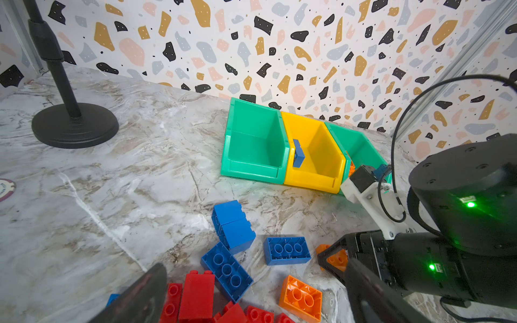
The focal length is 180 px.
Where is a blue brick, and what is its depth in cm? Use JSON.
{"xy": [234, 280], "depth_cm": 21.7}
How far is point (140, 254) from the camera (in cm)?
22.0
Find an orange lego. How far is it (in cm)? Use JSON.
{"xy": [300, 297], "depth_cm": 22.3}
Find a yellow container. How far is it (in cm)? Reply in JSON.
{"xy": [316, 177], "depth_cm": 35.2}
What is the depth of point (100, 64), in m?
0.487
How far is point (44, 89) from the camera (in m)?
0.364
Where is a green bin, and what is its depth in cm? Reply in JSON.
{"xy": [255, 153], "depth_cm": 42.4}
